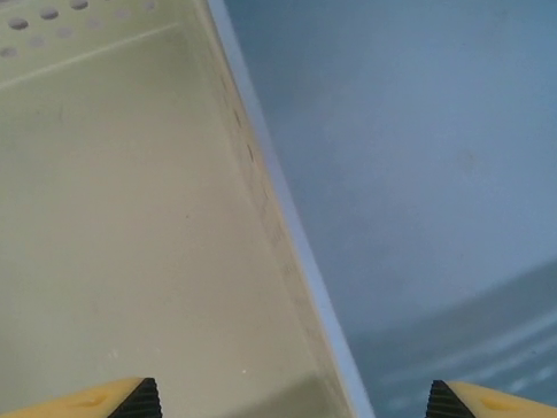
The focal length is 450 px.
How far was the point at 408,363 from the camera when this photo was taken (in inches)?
8.90

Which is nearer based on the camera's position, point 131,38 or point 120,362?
point 120,362

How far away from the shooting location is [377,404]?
0.733 ft

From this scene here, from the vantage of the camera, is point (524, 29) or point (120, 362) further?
point (524, 29)

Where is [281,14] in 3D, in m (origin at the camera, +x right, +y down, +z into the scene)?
(0.002, -0.108, 0.255)

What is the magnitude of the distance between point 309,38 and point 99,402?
0.728ft

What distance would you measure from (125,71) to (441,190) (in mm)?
181

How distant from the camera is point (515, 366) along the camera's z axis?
22.4 cm

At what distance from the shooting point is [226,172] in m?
0.242

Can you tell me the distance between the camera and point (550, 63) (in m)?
0.248

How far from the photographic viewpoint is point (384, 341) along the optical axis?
0.228 meters

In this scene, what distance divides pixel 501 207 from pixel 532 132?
45mm

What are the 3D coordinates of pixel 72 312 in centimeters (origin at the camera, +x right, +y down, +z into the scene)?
(-10.4, 5.3, 23.0)

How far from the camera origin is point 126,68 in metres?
0.249

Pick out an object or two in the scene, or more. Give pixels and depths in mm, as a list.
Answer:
- blue basket [476,120]: 244 mm
- green basket [63,234]: 236 mm

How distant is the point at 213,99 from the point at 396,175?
10.7 centimetres

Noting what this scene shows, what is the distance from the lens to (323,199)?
239mm
